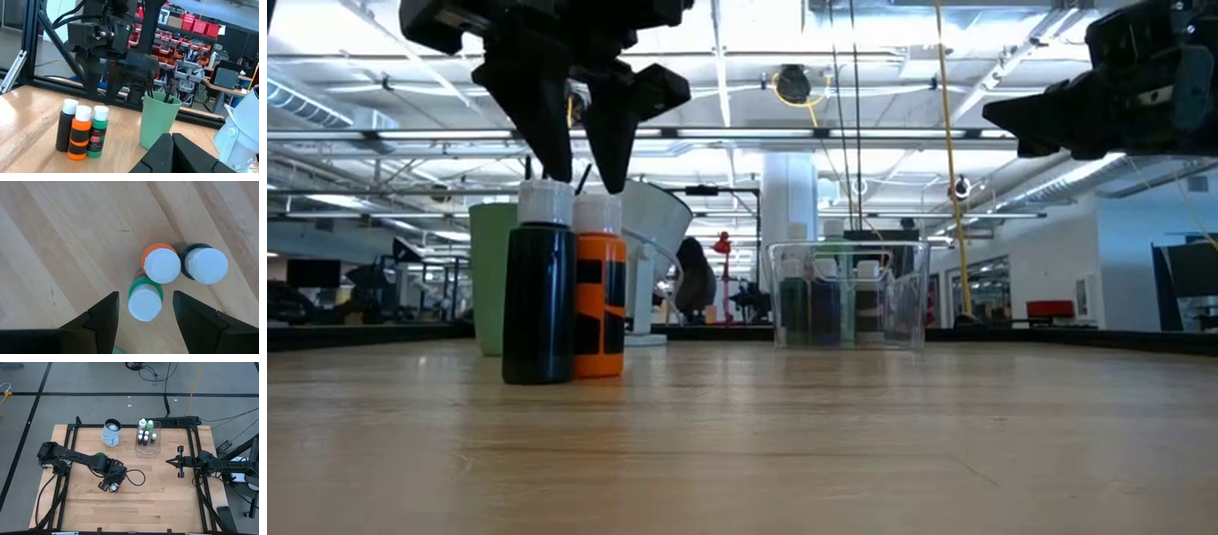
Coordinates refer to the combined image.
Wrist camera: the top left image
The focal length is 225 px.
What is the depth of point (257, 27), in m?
4.493
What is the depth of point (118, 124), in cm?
61.2
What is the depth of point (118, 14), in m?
0.358
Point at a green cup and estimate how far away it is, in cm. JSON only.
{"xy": [159, 120], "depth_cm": 48.7}
